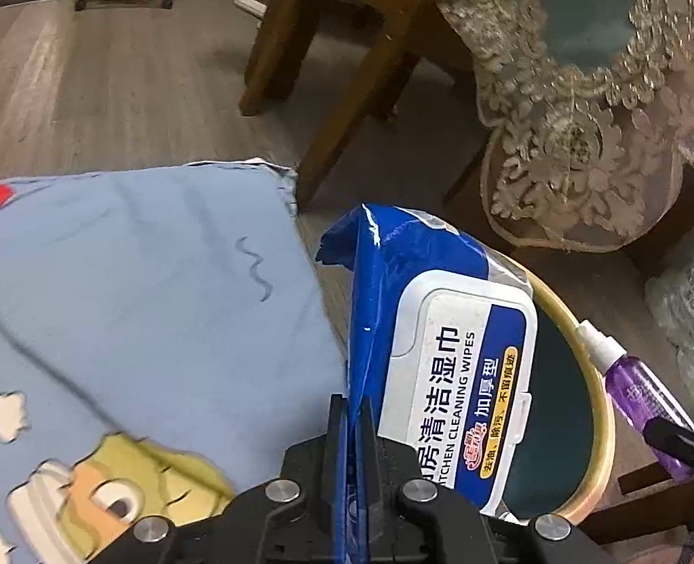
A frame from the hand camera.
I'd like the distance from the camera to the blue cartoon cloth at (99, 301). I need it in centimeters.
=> 24 cm
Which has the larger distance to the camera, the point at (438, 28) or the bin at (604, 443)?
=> the point at (438, 28)
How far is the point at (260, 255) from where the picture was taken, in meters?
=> 0.31 m
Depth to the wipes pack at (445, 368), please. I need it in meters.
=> 0.13 m
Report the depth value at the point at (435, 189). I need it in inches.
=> 37 in
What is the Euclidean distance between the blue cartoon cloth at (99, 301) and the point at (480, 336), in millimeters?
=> 234 mm
